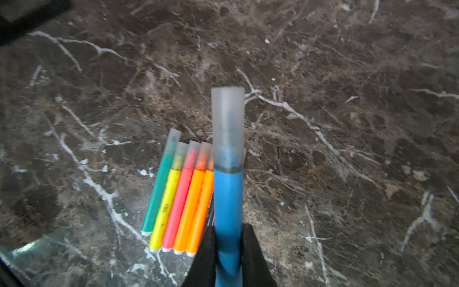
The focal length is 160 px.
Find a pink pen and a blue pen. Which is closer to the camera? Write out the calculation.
Pink pen: pixel (193, 146), depth ≈ 21.6 cm
Blue pen: pixel (227, 96), depth ≈ 6.7 cm
Depths: 6.7 < 21.6
Answer: blue pen
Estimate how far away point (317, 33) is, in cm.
22.7
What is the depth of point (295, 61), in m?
0.23
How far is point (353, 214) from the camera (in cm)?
18.7
